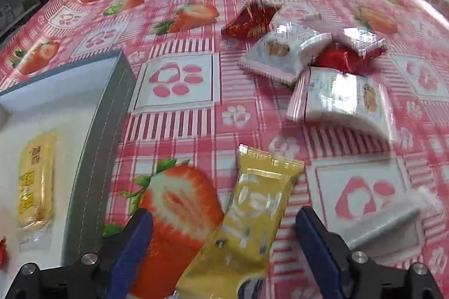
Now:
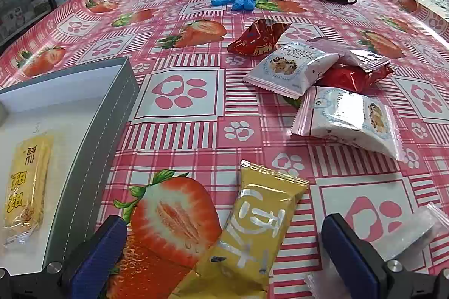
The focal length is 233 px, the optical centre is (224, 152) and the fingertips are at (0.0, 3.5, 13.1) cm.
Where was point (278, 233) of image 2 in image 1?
[276, 215]
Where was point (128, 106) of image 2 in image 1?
[126, 97]
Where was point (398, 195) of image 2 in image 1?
[392, 174]
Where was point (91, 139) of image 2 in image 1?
[96, 135]
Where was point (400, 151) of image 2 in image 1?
[394, 131]
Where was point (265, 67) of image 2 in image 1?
[259, 50]
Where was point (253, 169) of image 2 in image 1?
[250, 154]
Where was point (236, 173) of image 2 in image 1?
[235, 157]
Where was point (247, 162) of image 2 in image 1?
[245, 146]
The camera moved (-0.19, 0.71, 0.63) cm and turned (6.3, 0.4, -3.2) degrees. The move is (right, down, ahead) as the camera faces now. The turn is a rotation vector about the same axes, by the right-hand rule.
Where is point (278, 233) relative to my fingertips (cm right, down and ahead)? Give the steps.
Same point in image 1: (276, 215)
Lens distortion: too large to triangulate
Estimated depth ≈ 10.0 cm
Right of the camera ≈ 2.5 cm
Down from the camera ≈ 3.7 cm
From the fingertips = (right, down, depth) - fingertips = (2.5, 3.7, 10.0) - (0.0, 3.5, 13.1) = (2.5, 0.2, -3.1) cm
Between the fingers? maybe
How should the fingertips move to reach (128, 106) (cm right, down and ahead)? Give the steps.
Same point in image 1: (126, 97)
Lens distortion: too large to triangulate
Estimated depth ≈ 17.0 cm
Right of the camera ≈ -7.6 cm
Down from the camera ≈ -3.6 cm
From the fingertips = (right, down, depth) - fingertips = (-7.6, -3.6, 17.0) - (0.0, 3.5, 13.1) = (-7.6, -7.1, 3.9) cm
Between the fingers? no
